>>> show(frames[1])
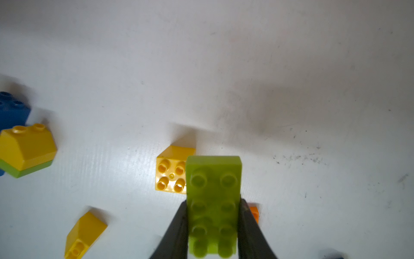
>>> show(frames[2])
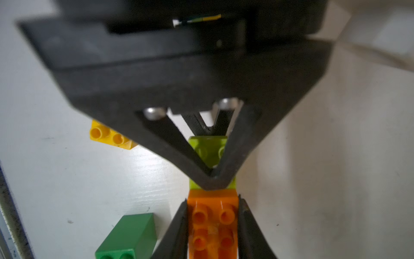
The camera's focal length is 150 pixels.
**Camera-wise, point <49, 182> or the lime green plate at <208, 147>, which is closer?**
That's the lime green plate at <208, 147>.

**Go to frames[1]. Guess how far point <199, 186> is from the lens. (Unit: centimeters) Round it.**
8 cm, roughly.

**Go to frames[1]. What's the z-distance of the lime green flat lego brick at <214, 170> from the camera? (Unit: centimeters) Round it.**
It's 8 cm away.

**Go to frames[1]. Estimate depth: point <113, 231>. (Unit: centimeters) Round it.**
I'd estimate 19 cm.

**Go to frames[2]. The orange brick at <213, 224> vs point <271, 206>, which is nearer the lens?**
The nearer one is the orange brick at <213, 224>.

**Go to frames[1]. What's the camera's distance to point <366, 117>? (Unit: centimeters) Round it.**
Somewhere near 16 cm.

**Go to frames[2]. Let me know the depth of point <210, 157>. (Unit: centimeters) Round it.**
9 cm or so.

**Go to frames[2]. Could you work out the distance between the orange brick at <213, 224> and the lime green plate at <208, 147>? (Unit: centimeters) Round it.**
Approximately 4 cm.

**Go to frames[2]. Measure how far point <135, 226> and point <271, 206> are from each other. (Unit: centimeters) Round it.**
roughly 14 cm

